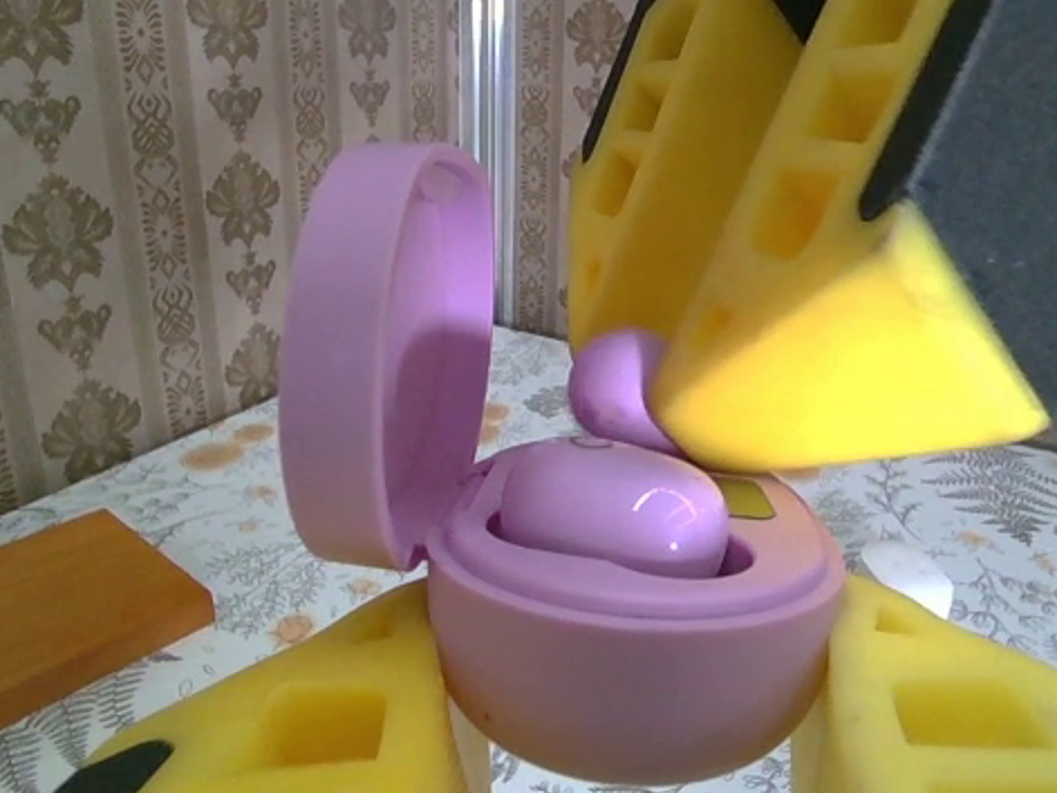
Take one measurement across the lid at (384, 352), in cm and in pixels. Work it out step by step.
Actual size ~ 3.6 cm
Opposite edges: (364, 563), (405, 146)
Apparent size = sqrt((405 - 364)**2 + (563 - 146)**2) = 419 px
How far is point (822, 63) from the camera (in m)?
0.09
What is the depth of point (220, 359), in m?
0.67
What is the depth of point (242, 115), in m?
0.65
